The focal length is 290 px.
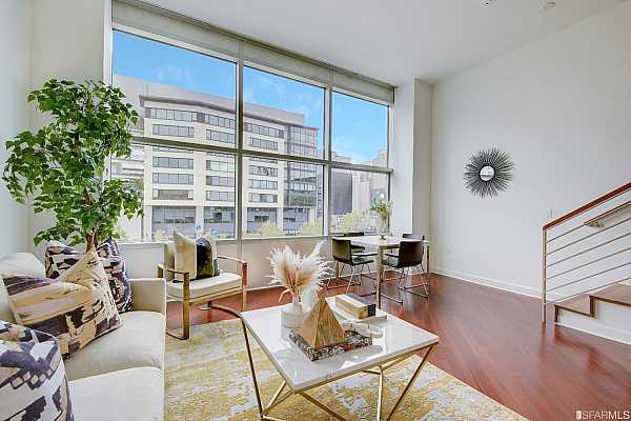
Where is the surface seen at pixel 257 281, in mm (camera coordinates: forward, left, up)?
(4172, 830, -1010)

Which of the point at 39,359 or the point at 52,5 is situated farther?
the point at 52,5

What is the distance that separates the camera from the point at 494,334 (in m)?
2.81

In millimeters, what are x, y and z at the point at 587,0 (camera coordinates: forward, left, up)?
(3254, -3016, 2328)

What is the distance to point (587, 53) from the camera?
359cm

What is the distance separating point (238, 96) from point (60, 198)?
8.19 feet

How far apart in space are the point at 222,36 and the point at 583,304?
5.23 metres

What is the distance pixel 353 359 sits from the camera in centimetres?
133

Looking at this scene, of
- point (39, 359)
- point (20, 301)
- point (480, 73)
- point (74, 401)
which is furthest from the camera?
point (480, 73)

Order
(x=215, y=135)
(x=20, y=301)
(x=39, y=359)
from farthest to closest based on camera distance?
(x=215, y=135) > (x=20, y=301) > (x=39, y=359)

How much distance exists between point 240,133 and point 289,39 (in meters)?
1.47

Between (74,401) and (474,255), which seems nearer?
(74,401)

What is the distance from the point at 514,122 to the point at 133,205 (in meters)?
4.98

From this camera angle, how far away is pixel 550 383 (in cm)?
201

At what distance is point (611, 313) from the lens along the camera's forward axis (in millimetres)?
2678

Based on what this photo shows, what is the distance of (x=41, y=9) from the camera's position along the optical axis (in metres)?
2.74

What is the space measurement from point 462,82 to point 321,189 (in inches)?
119

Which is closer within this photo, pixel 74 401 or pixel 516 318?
pixel 74 401

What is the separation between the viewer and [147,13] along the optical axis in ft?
11.3

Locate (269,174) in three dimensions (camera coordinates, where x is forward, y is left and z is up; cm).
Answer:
(436, 68, 54)

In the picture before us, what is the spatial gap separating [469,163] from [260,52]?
3718mm

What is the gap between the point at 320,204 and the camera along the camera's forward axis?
4.90m

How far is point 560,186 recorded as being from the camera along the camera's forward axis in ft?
12.5
